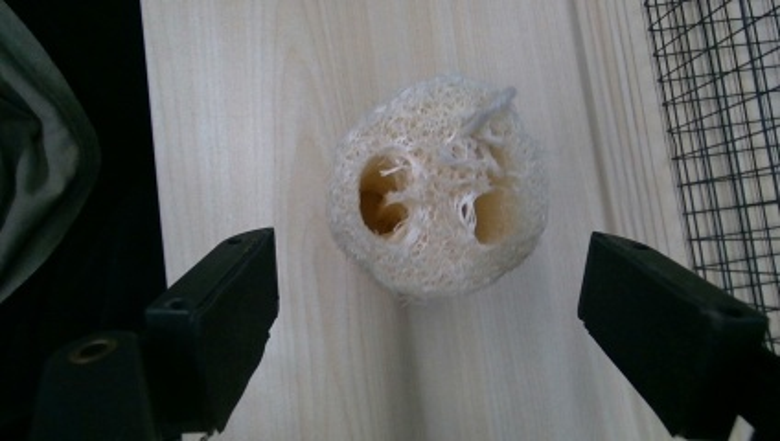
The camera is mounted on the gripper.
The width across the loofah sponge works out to 6.1cm.
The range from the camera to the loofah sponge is 11.0cm.
